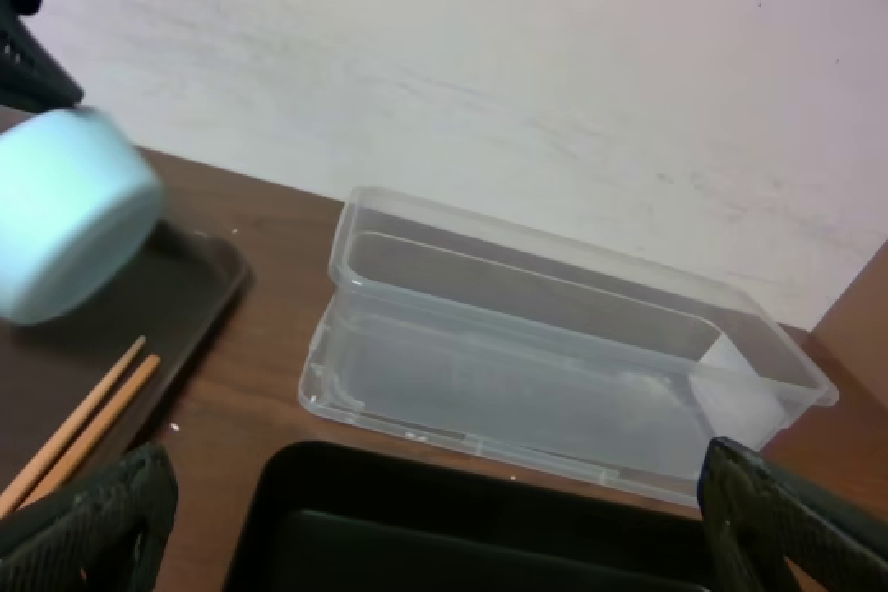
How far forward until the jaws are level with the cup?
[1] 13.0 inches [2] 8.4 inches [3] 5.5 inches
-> [3] 5.5 inches
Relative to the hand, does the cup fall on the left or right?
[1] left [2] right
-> [1] left
